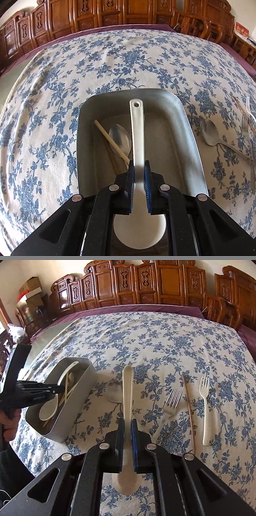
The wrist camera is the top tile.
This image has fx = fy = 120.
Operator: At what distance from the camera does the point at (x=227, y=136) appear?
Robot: approximately 170 mm
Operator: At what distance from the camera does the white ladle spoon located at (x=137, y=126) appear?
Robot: approximately 120 mm
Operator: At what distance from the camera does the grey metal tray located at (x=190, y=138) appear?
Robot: approximately 117 mm
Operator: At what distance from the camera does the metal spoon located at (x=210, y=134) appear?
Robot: approximately 173 mm
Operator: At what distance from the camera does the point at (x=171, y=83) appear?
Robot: approximately 229 mm
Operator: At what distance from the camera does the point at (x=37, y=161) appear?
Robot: approximately 157 mm
